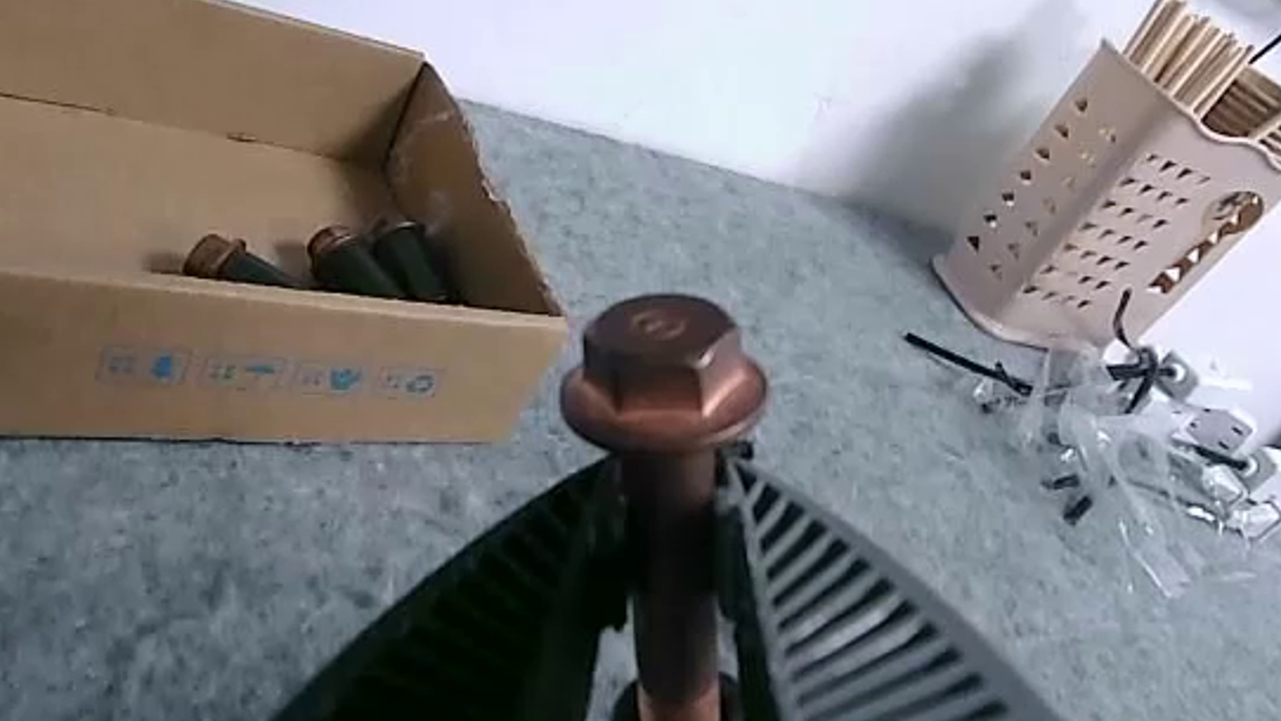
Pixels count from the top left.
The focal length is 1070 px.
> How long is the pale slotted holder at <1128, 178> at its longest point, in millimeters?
220 mm.
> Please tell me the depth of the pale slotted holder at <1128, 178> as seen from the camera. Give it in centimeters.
55.4 cm.
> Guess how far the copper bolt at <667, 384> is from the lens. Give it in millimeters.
112 mm.
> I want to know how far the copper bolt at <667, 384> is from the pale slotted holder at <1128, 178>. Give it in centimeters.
50.4 cm.
